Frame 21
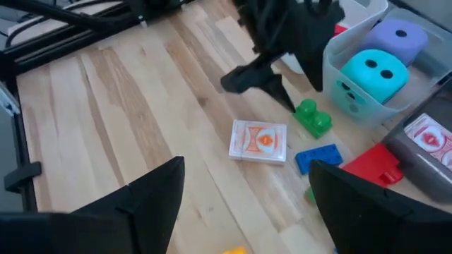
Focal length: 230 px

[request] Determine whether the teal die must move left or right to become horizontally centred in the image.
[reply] Left
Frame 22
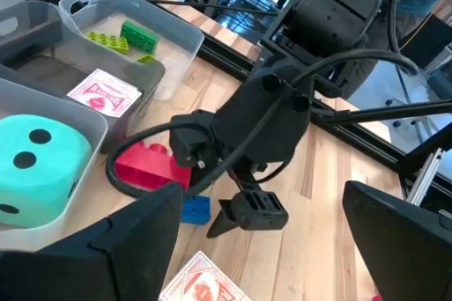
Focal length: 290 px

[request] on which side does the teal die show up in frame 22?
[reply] Left
